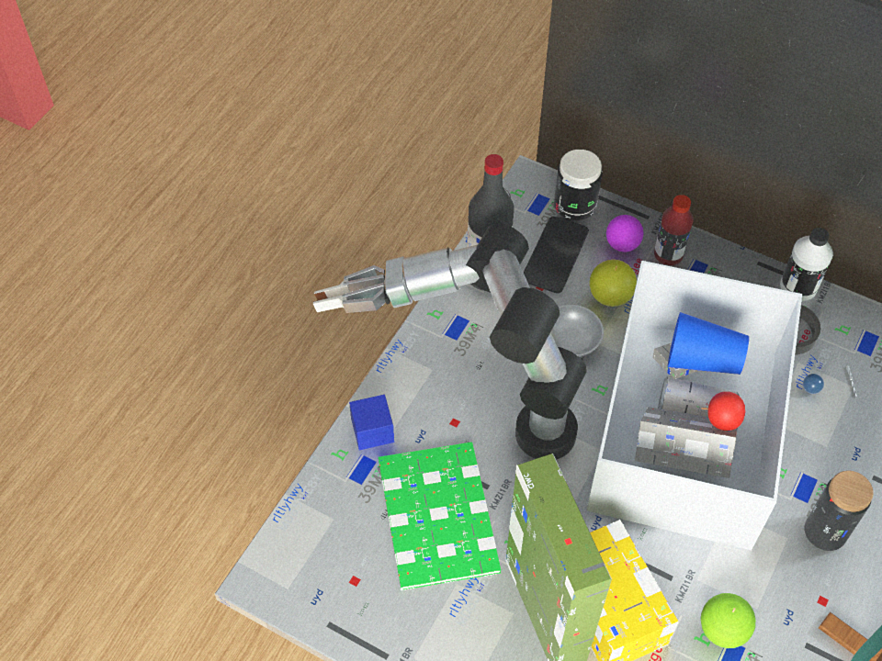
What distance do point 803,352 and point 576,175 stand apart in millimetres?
499

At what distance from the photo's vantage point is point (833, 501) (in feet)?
5.878

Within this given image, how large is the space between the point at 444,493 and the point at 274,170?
1492 mm

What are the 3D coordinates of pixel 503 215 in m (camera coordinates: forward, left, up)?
(2.016, -0.102, 0.190)

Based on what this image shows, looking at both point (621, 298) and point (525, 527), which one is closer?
point (525, 527)

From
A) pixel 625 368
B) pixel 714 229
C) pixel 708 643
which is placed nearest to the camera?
pixel 708 643

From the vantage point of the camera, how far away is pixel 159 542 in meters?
2.610

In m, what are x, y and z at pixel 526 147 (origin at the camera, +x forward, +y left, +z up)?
(3.243, -0.227, 0.485)

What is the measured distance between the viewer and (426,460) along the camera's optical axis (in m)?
1.973

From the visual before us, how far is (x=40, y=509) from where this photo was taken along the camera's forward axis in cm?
265.3

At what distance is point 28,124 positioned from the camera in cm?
325.2

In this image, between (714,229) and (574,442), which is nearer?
(574,442)

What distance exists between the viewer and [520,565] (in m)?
1.793

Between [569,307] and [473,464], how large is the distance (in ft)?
1.125

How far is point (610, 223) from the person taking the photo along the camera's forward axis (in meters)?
2.196

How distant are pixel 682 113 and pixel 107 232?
1545 millimetres

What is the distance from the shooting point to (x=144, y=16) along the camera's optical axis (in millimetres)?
3521
